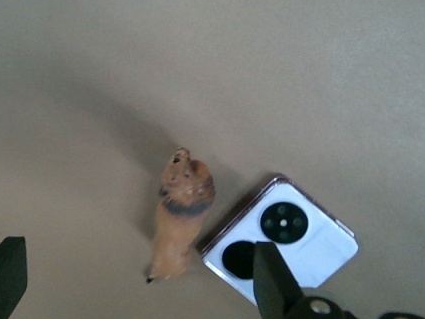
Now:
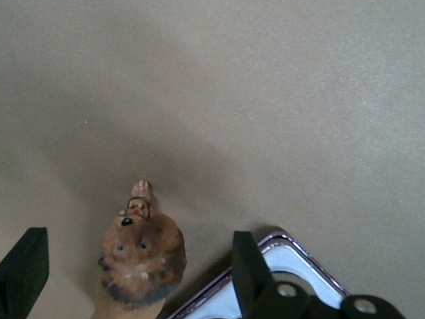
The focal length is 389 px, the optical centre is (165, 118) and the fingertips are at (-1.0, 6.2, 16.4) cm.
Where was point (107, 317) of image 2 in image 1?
[165, 232]
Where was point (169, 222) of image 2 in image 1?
[201, 165]
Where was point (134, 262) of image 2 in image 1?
[182, 185]
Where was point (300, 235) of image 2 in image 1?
[296, 177]
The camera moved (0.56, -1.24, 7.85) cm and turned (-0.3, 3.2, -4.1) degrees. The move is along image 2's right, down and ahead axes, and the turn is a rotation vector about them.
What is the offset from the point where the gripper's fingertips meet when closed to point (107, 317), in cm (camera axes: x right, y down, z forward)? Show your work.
Match in image 1: (165, 232)
Lens distortion: small
With the camera's turn undone = (165, 232) rotated by (0.3, -3.2, 4.1) degrees = (135, 229)
Shift in y = 229 - 317 = -88 px
Pixels from centre = 229 - 118 = 111 px
Depth = (focal length * move down - pixels from centre * move ahead) / shift = (389 * (-1.24) - 111 * 7.85) / (-88) = (-482.36 - 871.35) / (-88) = -1353.71 / (-88) = 15.4 cm
Right of the camera = (x - centre x) * depth / focal length = (107 - 165) * 15.4 / 389 = -2.3 cm
Down from the camera = (y - centre y) * depth / focal length = (317 - 118) * 15.4 / 389 = 7.9 cm
Offset = (right, down, depth) - fingertips = (-2.3, 7.9, 15.4) - (-1.0, 6.2, 16.4) = (-1.3, 1.7, -1.0) cm
Would closing now pinch that exact spot? maybe
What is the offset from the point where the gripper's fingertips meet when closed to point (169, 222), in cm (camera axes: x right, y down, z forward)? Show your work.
Match in image 1: (201, 165)
Lens distortion: small
With the camera's turn undone = (201, 165) rotated by (0.3, -3.2, 4.1) degrees = (176, 164)
Shift in y = 164 - 222 = -58 px
Pixels from centre = 164 - 118 = 46 px
Depth = (focal length * move down - pixels from centre * move ahead) / shift = (389 * (-1.24) - 46 * 7.85) / (-58) = (-482.36 - 361.1) / (-58) = -843.46 / (-58) = 14.5 cm
Right of the camera = (x - centre x) * depth / focal length = (169 - 165) * 14.5 / 389 = 0.1 cm
Down from the camera = (y - centre y) * depth / focal length = (222 - 118) * 14.5 / 389 = 3.9 cm
Offset = (right, down, depth) - fingertips = (0.1, 3.9, 14.5) - (-1.0, 6.2, 16.4) = (1.1, -2.3, -1.9) cm
Would closing now pinch that exact spot? no
